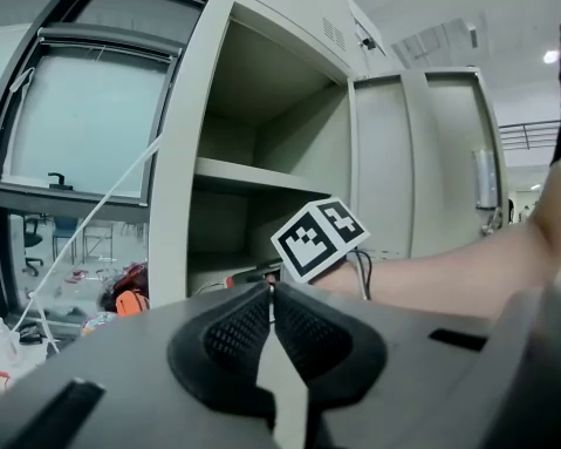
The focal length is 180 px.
Where along the depth axis is point (224, 69), counting from the camera in millimetres? Use a full sentence.
Answer: Point (224, 69) lies at roughly 260 millimeters from the camera.
Where along the depth axis is point (385, 300), counting from the camera in millimetres? Use a full sentence.
Answer: Point (385, 300) lies at roughly 167 millimeters from the camera.
Where along the depth axis is point (151, 53), counting from the camera in millimetres? Use a full sentence.
Answer: Point (151, 53) lies at roughly 502 millimeters from the camera.
Where along the depth axis is point (296, 79), counting from the camera in millimetres? Use a full sentence.
Answer: Point (296, 79) lies at roughly 290 millimeters from the camera.
Where along the depth axis is point (198, 232), counting from the camera in millimetres? Use a full sentence.
Answer: Point (198, 232) lies at roughly 527 millimeters from the camera.
Where along the depth axis is point (373, 118), counting from the camera in millimetres? Use a full sentence.
Answer: Point (373, 118) lies at roughly 258 millimeters from the camera.
